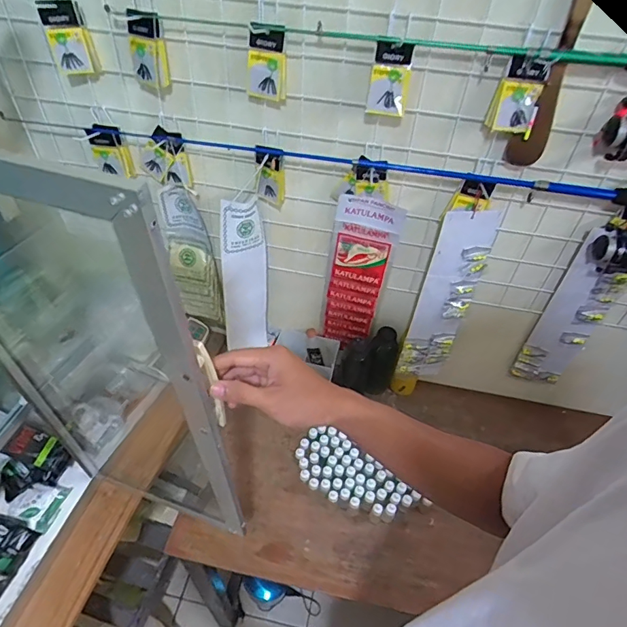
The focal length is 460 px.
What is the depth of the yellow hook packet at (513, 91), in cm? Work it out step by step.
Endpoints: (529, 56), (504, 133)
Actual size ~ 10.8 cm
Apparent size = sqrt((529 - 504)**2 + (133 - 56)**2) = 81 px
Distance = focal length * actual size / apparent size = 460 * 10.8 / 81 = 61.3 cm
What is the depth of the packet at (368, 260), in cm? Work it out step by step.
Endpoints: (375, 198), (335, 339)
Actual size ~ 29.1 cm
Apparent size = sqrt((375 - 335)**2 + (339 - 198)**2) = 147 px
Distance = focal length * actual size / apparent size = 460 * 29.1 / 147 = 91.1 cm
